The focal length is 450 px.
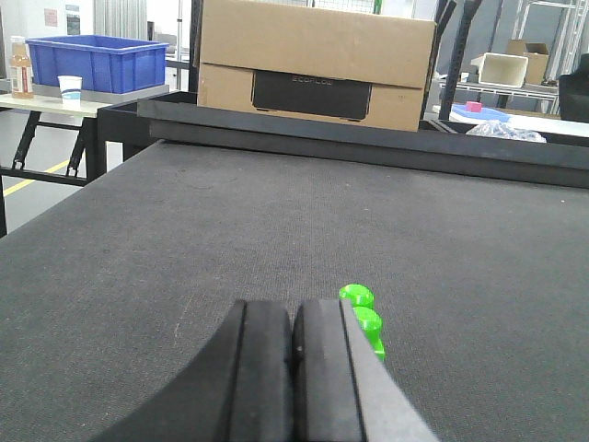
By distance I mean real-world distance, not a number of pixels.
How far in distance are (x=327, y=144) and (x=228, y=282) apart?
0.538 meters

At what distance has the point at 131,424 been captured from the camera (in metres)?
0.069

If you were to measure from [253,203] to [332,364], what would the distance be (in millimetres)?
579

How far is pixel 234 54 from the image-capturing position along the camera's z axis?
2.960ft

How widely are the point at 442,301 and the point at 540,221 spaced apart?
36.6 cm

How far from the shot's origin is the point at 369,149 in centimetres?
92.8

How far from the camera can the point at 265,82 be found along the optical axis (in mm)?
916

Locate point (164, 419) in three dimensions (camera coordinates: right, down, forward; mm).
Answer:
(-18, 33, 70)

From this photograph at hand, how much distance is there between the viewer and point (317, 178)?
808 millimetres

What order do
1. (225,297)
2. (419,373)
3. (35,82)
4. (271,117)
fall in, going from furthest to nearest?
1. (35,82)
2. (271,117)
3. (225,297)
4. (419,373)

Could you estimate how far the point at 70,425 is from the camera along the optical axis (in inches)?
10.90

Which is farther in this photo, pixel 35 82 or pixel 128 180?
pixel 35 82

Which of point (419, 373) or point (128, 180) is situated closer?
point (419, 373)

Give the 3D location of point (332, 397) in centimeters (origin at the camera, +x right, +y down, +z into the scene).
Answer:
(0.8, 3.3, 7.7)

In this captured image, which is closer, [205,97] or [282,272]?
[282,272]

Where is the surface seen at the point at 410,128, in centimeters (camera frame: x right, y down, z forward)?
(26.0, -14.9, 93.3)

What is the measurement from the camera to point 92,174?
4.508 ft

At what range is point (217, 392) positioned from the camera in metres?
0.076

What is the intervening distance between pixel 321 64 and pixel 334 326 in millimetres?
859

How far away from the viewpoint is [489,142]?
2.991 feet

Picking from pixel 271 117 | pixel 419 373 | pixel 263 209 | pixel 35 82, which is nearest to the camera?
pixel 419 373

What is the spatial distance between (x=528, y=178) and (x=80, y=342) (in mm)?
888

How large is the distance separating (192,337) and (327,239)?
0.243 meters
